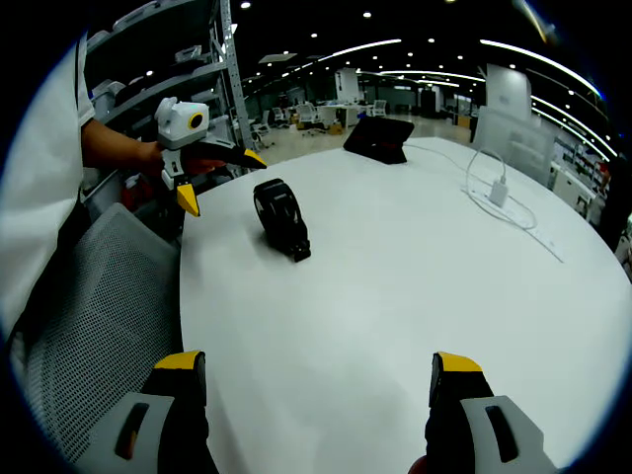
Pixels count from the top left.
Q1. Of the point at (238, 226) and the point at (324, 337), which lies nearer to the camera?
A1. The point at (324, 337).

Q2. Distance of the point at (221, 418) from camera < 5 centimetres? Answer yes or no.
A2. No.

Q3. Could you estimate how far the point at (484, 228) is from the camera? Round it. Don't use digits.
A3. Twenty-five centimetres.

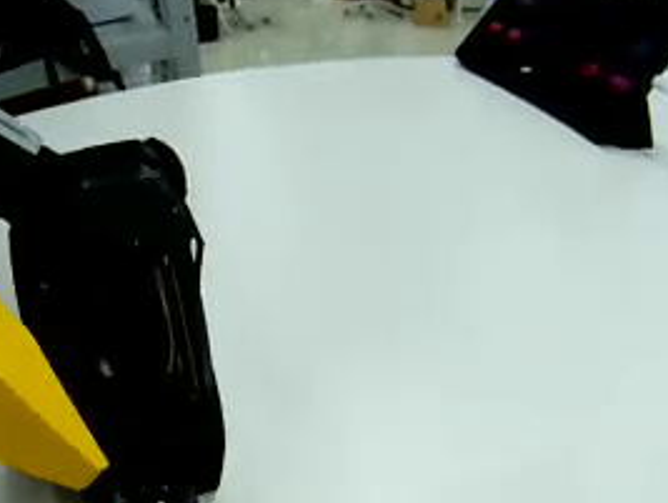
Q4. Of the point at (434, 449) and the point at (286, 176), which lies nearer to the camera?
A4. The point at (434, 449).

Q5. Distance of the point at (481, 306) from camera < 30 centimetres? Answer yes or no.
A5. Yes.

Q6. Could you estimate how far the point at (246, 449) is from the camera? Round it. Don't use digits.
A6. Fifteen centimetres.

